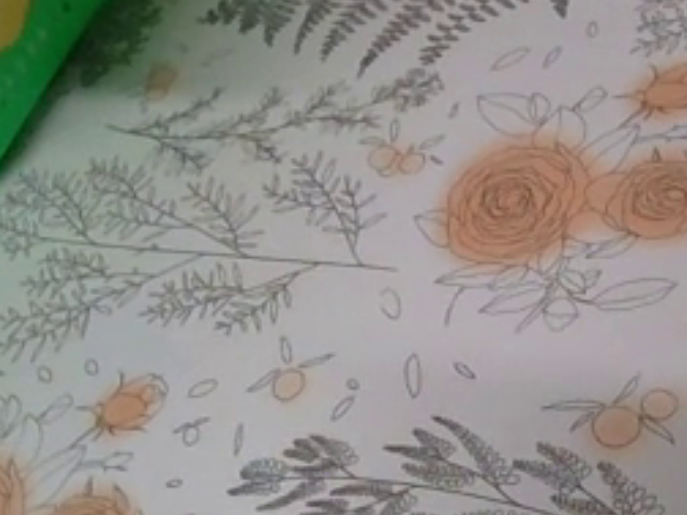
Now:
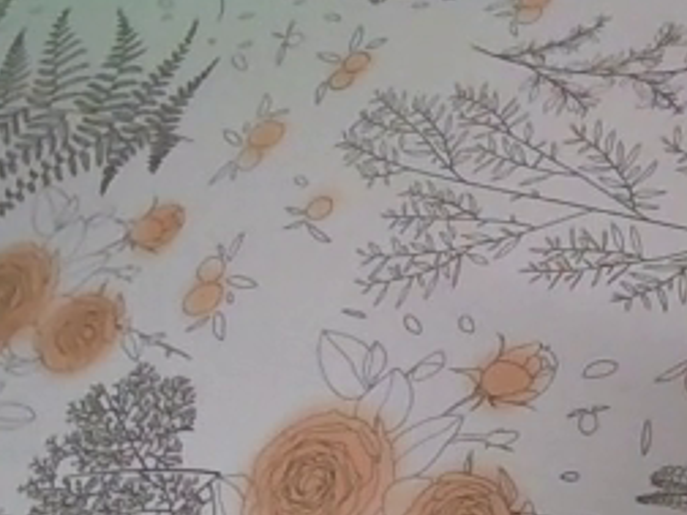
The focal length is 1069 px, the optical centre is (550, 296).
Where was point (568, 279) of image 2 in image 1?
[179, 316]
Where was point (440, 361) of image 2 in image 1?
[67, 402]
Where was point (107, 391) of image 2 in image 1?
out of view
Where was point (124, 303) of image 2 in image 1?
out of view
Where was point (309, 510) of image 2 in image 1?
out of view
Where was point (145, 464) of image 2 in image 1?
out of view
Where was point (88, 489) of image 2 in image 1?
out of view
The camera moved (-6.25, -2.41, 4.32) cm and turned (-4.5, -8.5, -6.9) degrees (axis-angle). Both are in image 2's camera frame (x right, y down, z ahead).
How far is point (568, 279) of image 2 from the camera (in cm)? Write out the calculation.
Same point in image 1: (179, 316)
Lens distortion: small
With the camera's turn undone = (179, 316) rotated by (4.5, 8.5, 6.9) degrees = (353, 199)
Disparity in x = 353 − 568 = -215 px
Pixels from centre = 353 − 550 = -197 px
Depth = (focal length × move right − pixels from centre × move ahead) / disparity = (1069 × (-6.25) − (-197) × 4.32) / (-215) = (-6681.25 − (-851.04)) / (-215) = -5830.21 / (-215) = 27.1 cm
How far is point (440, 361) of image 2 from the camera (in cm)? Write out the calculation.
Same point in image 1: (67, 402)
Lens distortion: small
With the camera's turn undone = (67, 402) rotated by (4.5, 8.5, 6.9) degrees = (244, 268)
Disparity in x = 244 − 440 = -196 px
Pixels from centre = 244 − 550 = -306 px
Depth = (focal length × move right − pixels from centre × move ahead) / disparity = (1069 × (-6.25) − (-306) × 4.32) / (-196) = (-6681.25 − (-1321.92)) / (-196) = -5359.33 / (-196) = 27.3 cm
